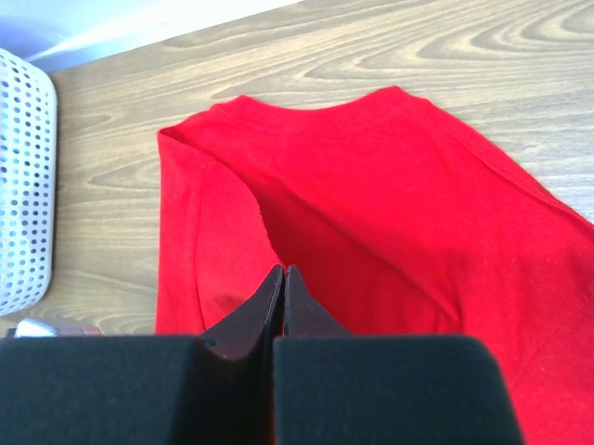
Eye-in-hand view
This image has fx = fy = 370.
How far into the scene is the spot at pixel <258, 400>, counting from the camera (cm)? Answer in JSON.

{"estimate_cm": 5.8}

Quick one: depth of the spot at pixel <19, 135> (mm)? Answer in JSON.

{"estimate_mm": 403}

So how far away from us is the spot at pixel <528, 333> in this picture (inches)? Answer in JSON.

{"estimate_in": 9.0}

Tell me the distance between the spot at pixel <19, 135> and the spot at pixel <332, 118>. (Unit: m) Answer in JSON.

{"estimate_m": 0.359}

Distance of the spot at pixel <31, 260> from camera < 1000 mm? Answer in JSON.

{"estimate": true}

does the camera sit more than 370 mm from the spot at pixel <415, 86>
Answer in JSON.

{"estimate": false}

